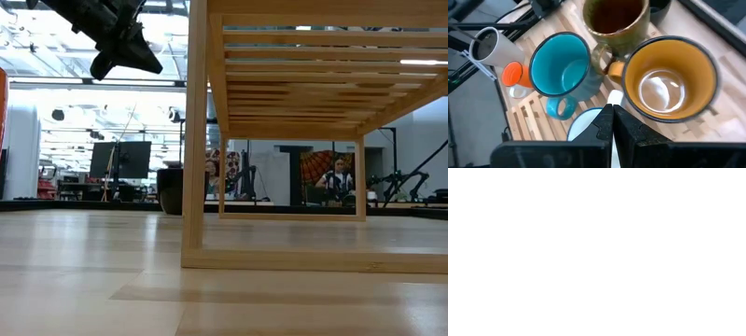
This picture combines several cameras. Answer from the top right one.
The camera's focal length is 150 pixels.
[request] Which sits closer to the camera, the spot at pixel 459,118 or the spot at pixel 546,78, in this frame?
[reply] the spot at pixel 546,78
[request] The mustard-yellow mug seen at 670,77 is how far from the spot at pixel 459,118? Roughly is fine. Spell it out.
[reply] two hundred twenty-two centimetres
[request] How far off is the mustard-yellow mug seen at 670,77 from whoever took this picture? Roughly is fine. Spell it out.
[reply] twenty-five centimetres
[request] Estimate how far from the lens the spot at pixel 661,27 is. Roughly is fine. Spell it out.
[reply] forty-eight centimetres
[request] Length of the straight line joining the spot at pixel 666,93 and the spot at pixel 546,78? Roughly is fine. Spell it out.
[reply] twenty-one centimetres
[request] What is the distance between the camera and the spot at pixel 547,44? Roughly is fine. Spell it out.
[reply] twenty-five centimetres
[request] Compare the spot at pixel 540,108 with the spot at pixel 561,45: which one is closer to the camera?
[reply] the spot at pixel 561,45
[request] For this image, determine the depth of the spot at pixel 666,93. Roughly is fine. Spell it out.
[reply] twenty-five centimetres
